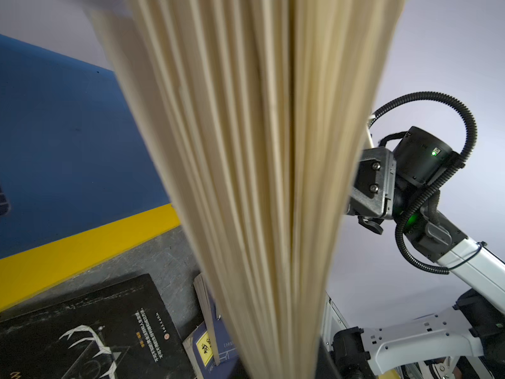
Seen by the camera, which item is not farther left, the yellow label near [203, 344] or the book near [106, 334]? the yellow label
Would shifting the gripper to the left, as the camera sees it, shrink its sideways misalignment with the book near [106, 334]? yes
